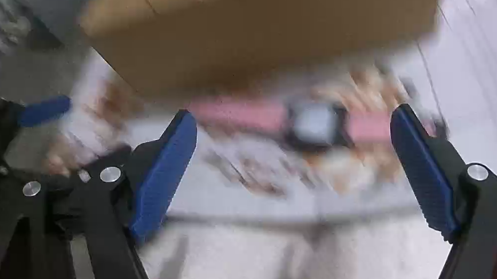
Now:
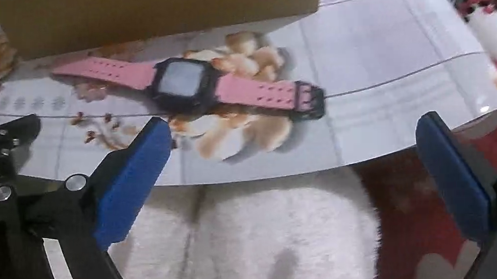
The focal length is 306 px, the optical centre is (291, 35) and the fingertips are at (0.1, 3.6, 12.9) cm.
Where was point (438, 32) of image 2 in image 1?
out of view
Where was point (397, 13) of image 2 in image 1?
out of view
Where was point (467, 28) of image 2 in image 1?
out of view
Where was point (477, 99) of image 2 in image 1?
out of view
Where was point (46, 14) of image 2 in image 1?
[166, 63]
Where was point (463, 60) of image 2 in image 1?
out of view
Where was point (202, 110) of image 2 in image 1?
[335, 149]
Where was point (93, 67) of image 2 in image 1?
[223, 107]
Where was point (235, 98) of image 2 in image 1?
[367, 137]
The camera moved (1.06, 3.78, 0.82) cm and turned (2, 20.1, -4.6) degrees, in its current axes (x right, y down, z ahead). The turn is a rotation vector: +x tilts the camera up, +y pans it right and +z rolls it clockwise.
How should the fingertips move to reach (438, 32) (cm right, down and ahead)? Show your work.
Same point in image 1: out of view, so can't triangulate
Depth ~ 23.9 cm
Right of the camera ~ 12.6 cm
Down from the camera ~ -0.2 cm
From the fingertips = (right, down, depth) - fingertips = (12.6, -0.2, 23.9) - (0.1, 3.6, 12.9) = (12.5, -3.8, 11.0) cm
Would the fingertips close on that exact spot? no
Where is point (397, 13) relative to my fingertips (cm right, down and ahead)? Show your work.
Same point in image 1: out of view, so can't triangulate
Depth ~ 26.3 cm
Right of the camera ~ 9.6 cm
Down from the camera ~ -1.9 cm
From the fingertips = (right, down, depth) - fingertips = (9.6, -1.9, 26.3) - (0.1, 3.6, 12.9) = (9.5, -5.5, 13.4) cm
Would the fingertips close on that exact spot? no
